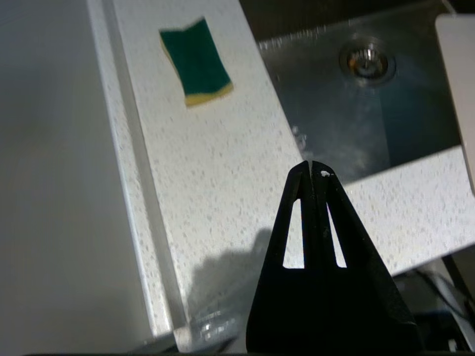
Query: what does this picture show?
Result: A wrist camera view looking down at a speckled kitchen counter with a sponge on it and a metal sink beside it.
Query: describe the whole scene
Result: The camera looks down on a light speckled counter, tilted in the frame, with a metal sink set into it at the upper right. A green and yellow sponge lies on the counter to the left of the sink, and a plain grey surface fills the left side. The black gripper points in from the bottom and casts a shadow on the counter.
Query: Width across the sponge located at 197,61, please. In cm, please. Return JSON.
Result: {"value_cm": 5.1}
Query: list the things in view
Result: A green and yellow sponge, a speckled white countertop, a metal sink with a drain, a plain white item at the right edge, some dark cables and the black gripper.
